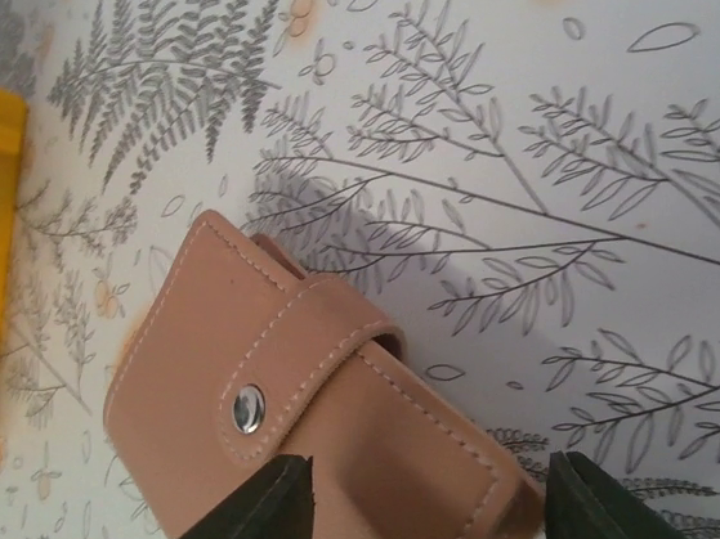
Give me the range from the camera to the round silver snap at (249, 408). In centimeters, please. 10.8 centimeters
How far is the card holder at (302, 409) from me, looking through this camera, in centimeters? 10.1 centimeters
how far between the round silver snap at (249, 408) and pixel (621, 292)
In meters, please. 0.073 meters
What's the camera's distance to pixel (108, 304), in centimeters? 20.9 centimeters
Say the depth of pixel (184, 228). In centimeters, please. 18.4 centimeters
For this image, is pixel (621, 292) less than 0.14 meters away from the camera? Yes
